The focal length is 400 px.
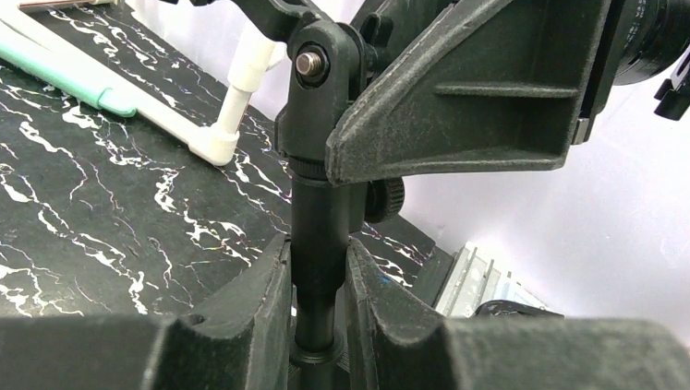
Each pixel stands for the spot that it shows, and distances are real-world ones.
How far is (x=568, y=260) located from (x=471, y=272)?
0.126 meters

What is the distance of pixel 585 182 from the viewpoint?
19.32 inches

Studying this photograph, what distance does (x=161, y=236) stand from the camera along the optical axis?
0.375 metres

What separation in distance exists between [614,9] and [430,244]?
45.4 centimetres

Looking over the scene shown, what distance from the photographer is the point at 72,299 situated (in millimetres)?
297

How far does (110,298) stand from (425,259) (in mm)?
369

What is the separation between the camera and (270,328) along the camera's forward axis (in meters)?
0.084

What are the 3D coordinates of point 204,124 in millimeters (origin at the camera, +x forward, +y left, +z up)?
(529, 189, 94)

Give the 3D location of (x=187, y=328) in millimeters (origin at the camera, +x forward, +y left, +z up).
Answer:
(38, 16, -13)

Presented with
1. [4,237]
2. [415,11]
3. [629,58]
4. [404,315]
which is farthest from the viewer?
[4,237]

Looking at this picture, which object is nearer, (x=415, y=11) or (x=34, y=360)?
(x=34, y=360)

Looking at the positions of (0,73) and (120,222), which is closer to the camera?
(120,222)

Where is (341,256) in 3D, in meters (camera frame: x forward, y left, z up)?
(0.126, 0.001, -0.020)

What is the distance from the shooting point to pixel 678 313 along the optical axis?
1.662 feet

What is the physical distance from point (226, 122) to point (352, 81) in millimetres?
361

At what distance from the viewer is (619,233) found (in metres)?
0.500

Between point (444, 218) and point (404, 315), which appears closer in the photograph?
point (404, 315)

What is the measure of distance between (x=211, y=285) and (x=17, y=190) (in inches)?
7.64

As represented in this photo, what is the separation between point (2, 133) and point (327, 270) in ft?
1.399

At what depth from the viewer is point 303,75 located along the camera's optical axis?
0.106 meters

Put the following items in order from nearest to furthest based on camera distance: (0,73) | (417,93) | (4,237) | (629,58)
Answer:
(417,93)
(629,58)
(4,237)
(0,73)

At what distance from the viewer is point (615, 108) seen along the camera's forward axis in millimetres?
446

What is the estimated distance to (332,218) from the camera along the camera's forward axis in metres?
0.120
